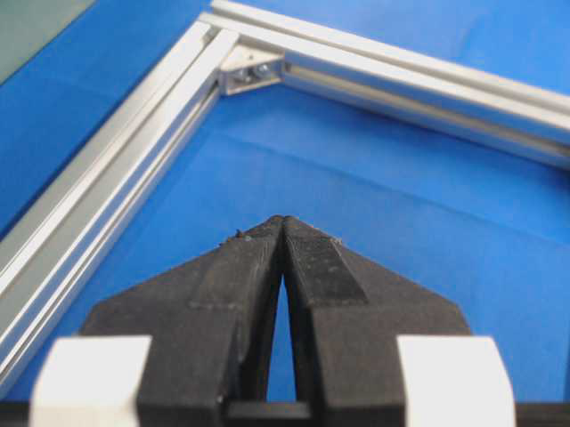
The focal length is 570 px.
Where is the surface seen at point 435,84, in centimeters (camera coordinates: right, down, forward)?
(8.6, -6.8, 30.4)

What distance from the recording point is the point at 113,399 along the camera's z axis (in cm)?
6.1

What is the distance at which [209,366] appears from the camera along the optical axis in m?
0.065

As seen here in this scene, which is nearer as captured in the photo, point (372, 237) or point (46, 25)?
point (372, 237)

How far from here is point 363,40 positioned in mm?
324

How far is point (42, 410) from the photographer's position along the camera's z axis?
6.1 cm

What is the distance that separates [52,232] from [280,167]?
0.385 feet

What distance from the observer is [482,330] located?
0.248 metres

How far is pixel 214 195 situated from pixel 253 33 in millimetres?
102

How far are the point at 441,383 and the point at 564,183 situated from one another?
0.280 meters

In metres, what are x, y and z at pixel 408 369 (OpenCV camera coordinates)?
(0.015, 0.018, 0.065)

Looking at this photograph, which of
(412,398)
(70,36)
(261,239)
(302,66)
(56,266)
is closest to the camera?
(412,398)

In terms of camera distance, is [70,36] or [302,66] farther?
[70,36]

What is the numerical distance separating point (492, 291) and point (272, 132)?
0.141 metres

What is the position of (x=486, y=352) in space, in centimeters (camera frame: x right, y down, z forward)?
(2.5, 1.7, 6.6)

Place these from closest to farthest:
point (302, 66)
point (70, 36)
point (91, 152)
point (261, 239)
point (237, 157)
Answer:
point (261, 239) → point (91, 152) → point (237, 157) → point (302, 66) → point (70, 36)

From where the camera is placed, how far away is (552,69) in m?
0.367

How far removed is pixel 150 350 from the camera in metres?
0.067

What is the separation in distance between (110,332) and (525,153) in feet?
0.948

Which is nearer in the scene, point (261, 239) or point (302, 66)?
point (261, 239)

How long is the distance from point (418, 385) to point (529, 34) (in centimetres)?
39.2

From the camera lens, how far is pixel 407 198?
29.1cm

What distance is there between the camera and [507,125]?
30.4cm
